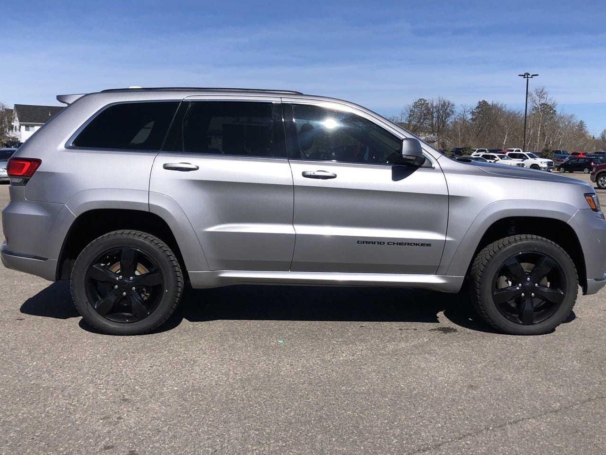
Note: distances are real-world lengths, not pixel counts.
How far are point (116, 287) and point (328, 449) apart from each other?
7.79 feet

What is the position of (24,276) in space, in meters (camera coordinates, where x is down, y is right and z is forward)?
(0.56, -3.19, 7.05)

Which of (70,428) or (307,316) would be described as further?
(307,316)

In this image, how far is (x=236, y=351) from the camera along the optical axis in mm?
4506

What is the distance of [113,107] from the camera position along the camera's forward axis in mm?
4914

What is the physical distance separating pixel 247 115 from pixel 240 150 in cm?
30

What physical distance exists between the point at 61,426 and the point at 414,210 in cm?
285

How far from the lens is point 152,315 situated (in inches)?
188

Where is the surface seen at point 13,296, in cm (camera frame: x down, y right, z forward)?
(69, -287, 610)

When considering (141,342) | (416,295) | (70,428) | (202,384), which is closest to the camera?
(70,428)

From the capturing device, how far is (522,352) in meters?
4.55

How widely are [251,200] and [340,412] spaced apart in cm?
182

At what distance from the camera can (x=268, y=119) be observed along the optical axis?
4.87 meters

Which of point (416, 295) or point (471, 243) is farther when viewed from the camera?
point (416, 295)

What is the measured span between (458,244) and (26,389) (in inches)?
126

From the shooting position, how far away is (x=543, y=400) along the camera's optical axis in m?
3.68

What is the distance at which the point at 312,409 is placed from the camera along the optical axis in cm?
355

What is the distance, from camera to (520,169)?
17.6ft

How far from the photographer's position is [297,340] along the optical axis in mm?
4771

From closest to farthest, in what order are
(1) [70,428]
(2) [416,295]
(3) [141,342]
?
(1) [70,428], (3) [141,342], (2) [416,295]

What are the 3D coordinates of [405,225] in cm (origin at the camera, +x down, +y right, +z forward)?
(-1, 80, 473)

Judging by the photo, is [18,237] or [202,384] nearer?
[202,384]

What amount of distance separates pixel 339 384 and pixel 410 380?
0.47 m
